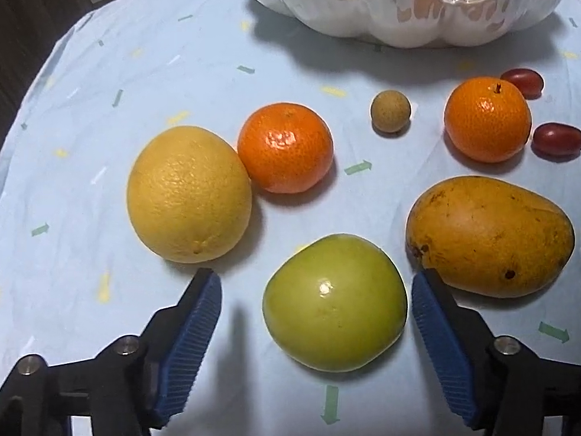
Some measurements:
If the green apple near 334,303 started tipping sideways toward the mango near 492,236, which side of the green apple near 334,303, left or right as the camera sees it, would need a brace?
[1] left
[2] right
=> 2
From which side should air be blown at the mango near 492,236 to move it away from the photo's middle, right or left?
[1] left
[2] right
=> 1
